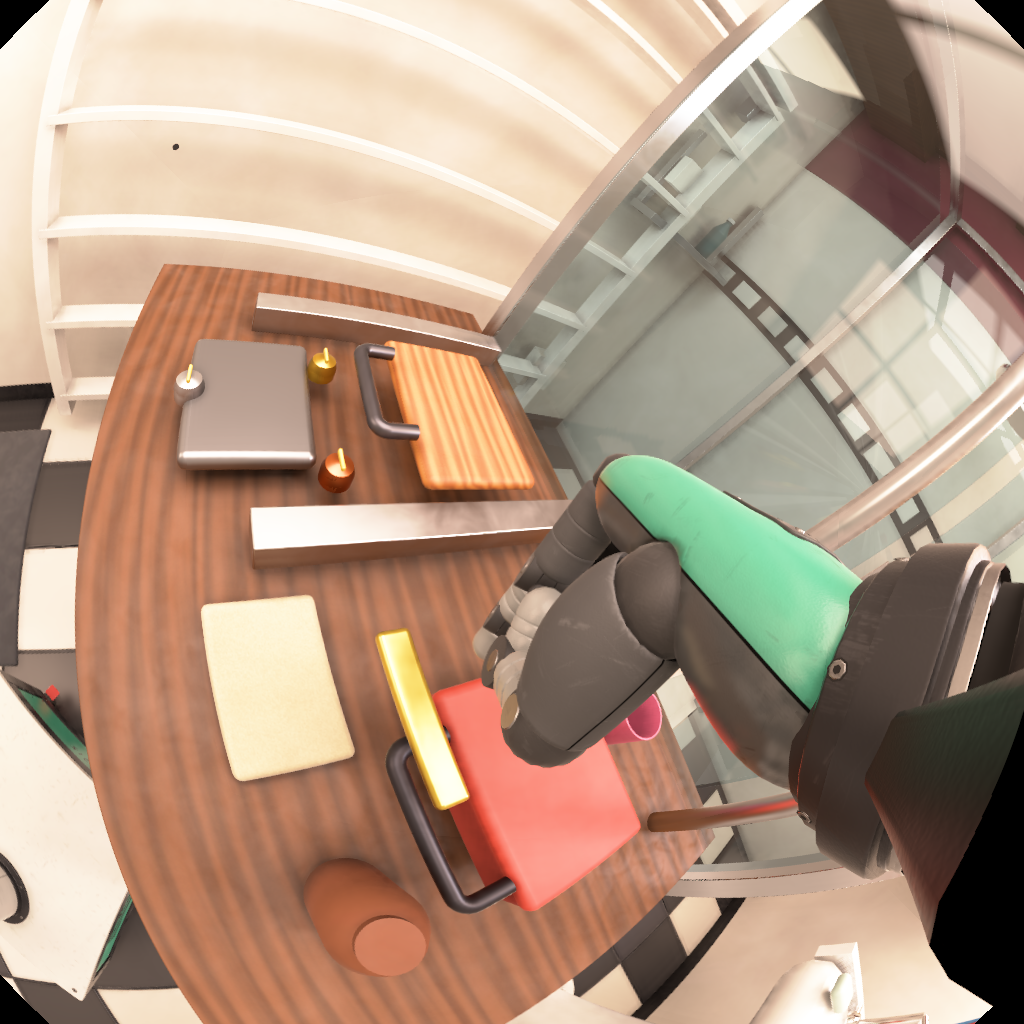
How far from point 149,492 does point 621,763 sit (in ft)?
1.833

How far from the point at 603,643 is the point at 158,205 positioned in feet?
4.394

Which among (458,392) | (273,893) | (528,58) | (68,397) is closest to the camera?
(273,893)

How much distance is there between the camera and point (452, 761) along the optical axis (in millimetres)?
202

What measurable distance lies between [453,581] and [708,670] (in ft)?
1.200

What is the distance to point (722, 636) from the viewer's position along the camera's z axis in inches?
2.76

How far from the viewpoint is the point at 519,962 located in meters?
0.213

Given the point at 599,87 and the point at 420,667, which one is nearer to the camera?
the point at 420,667

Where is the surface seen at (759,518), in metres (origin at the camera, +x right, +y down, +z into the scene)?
(0.059, 0.002, 0.087)

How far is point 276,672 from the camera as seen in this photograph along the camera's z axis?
0.871 ft

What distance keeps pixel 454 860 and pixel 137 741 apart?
267 millimetres

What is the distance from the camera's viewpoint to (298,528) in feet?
1.030

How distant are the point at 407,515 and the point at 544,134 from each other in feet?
3.966

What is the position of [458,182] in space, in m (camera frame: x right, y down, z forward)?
(-0.131, -0.805, 0.788)

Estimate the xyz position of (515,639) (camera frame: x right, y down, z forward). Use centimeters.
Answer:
(0.1, 5.0, 15.8)

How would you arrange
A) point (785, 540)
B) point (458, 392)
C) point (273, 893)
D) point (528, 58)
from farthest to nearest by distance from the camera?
point (528, 58) > point (458, 392) > point (273, 893) > point (785, 540)

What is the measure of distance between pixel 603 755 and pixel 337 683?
0.735 ft

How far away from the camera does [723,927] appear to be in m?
0.971

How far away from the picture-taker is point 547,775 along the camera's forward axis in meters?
0.257

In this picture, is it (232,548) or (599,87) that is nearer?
(232,548)

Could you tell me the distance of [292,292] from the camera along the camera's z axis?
524 mm

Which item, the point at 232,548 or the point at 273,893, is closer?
the point at 273,893

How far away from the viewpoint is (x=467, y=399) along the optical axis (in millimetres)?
480
